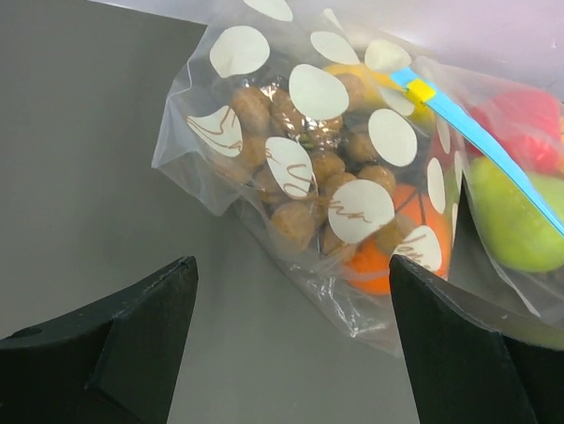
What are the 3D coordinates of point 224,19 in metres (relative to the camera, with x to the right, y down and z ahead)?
(-0.027, -0.090, 0.172)

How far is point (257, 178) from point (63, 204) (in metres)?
0.129

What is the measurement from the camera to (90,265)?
21.4cm

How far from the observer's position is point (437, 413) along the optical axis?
0.325ft

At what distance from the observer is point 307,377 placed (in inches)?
9.60

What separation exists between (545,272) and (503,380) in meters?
0.240

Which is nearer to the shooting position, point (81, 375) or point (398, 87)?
point (81, 375)

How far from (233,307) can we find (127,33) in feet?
0.647

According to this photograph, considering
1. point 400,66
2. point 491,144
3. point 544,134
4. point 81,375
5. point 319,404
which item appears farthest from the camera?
point 544,134

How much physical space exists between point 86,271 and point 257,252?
0.103 m

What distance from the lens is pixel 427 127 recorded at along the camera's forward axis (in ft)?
0.628

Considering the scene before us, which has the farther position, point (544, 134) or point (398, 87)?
point (544, 134)

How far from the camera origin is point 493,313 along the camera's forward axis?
0.279 feet

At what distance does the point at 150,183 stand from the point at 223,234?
5.7 cm

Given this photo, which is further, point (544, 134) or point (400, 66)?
point (544, 134)

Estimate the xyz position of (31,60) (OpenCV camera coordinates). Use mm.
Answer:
(-153, -92, 225)

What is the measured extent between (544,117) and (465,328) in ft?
0.858

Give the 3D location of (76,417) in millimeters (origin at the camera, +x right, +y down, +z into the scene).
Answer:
(-40, 40, 71)

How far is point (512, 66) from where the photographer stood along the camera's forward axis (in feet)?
1.123

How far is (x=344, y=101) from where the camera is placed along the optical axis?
0.544 ft

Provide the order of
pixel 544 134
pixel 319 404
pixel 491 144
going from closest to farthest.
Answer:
pixel 491 144 → pixel 319 404 → pixel 544 134

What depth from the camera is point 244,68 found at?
0.523 ft

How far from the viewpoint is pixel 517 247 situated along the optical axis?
250mm
